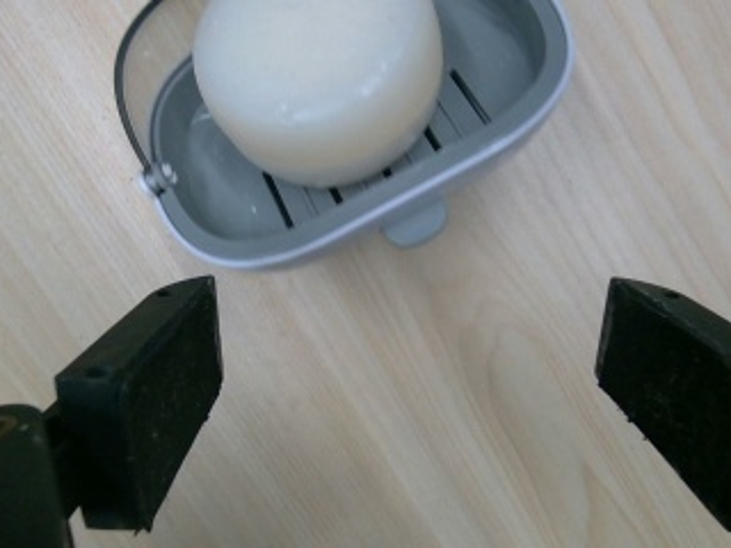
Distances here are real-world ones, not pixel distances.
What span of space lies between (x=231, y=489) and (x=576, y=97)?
209 millimetres

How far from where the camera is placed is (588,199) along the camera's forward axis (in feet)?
0.64

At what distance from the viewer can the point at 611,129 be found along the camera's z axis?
0.19 m

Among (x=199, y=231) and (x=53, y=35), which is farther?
(x=53, y=35)

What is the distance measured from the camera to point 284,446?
20.3cm

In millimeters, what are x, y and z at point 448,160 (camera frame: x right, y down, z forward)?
(22, -29, 129)

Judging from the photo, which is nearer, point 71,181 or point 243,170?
point 243,170

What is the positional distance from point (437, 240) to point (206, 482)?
13.7 cm

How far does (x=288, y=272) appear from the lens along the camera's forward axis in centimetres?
19.6

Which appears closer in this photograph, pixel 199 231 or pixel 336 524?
pixel 199 231

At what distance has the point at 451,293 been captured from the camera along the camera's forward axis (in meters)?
0.20

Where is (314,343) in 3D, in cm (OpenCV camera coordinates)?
(-2.0, 2.8, 19.9)

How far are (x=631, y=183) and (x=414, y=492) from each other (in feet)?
0.50

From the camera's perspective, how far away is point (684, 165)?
19.3 cm

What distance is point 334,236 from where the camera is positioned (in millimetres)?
129

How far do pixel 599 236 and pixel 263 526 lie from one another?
0.18 metres

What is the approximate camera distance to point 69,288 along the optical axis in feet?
0.65

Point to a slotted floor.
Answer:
(451, 119)
